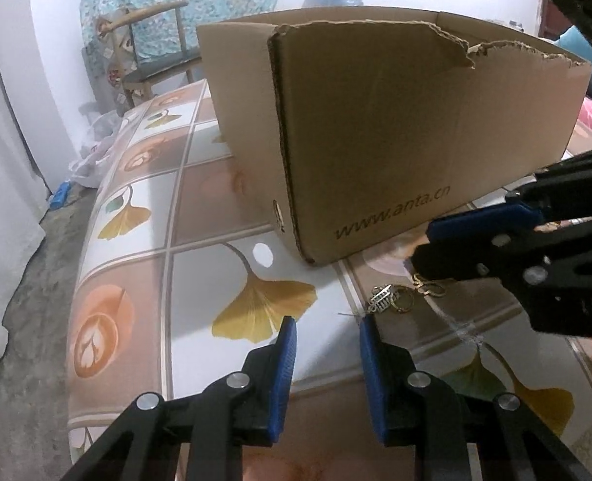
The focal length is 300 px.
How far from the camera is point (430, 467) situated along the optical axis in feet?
0.14

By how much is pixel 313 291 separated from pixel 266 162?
65 millimetres

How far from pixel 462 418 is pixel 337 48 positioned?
10.9cm

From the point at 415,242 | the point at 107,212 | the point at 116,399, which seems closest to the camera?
the point at 116,399

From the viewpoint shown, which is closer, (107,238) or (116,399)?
(116,399)

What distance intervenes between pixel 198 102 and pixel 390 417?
42.8 cm

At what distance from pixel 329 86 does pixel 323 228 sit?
0.211 ft

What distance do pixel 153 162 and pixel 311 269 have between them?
207mm

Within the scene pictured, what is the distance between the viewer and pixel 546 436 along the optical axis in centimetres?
4.1

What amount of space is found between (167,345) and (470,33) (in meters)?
0.41

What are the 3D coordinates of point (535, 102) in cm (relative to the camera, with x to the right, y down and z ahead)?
(14.8, -9.1, 12.9)

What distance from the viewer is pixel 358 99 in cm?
9.4

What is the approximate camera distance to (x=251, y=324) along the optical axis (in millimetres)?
137

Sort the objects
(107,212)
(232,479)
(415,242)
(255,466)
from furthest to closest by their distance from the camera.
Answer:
(107,212), (415,242), (255,466), (232,479)

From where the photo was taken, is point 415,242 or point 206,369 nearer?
point 206,369

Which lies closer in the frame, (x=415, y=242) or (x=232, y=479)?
(x=232, y=479)

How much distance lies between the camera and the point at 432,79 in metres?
0.10

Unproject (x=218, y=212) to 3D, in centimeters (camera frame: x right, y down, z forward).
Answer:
(-5.2, -1.9, 19.7)

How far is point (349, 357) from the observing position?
0.12m

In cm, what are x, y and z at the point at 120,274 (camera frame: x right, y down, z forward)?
(-11.3, 2.0, 16.8)

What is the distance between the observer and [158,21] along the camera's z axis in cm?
129.1

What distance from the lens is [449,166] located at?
0.14m

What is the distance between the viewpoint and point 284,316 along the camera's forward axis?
0.13 metres
